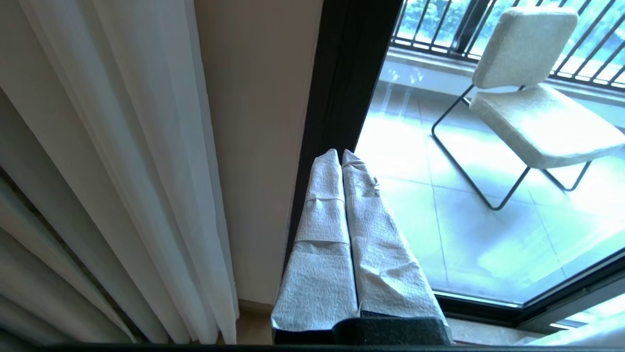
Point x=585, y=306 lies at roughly 110.4 centimeters from the camera.
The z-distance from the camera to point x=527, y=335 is 131.5 centimeters.
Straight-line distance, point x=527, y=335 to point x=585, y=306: 30.1 centimeters.
